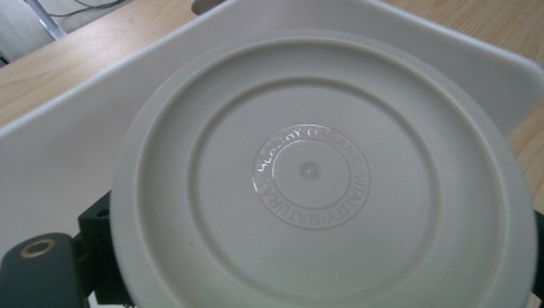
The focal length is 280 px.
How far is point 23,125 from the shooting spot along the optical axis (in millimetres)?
100

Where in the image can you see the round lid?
(321, 173)

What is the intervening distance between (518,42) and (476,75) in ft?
0.63

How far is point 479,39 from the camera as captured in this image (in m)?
0.24

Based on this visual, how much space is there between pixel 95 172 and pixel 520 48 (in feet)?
1.05

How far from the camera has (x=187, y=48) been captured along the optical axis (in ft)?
0.42

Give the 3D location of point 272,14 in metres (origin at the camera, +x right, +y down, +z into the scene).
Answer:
(0.000, -0.076, 0.150)

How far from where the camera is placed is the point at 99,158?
0.13 meters

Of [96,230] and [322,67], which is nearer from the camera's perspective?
[96,230]

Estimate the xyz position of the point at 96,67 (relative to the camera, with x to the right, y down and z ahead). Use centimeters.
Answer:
(-16.9, -8.4, 26.7)

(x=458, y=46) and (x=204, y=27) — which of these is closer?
(x=458, y=46)

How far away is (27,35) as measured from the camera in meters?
1.39

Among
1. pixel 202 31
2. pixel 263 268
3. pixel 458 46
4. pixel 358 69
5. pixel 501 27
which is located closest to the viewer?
pixel 263 268

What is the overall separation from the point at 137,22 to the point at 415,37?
0.29 metres

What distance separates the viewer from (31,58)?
0.28 meters

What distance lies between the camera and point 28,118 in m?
0.10

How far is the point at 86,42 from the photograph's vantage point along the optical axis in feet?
0.95
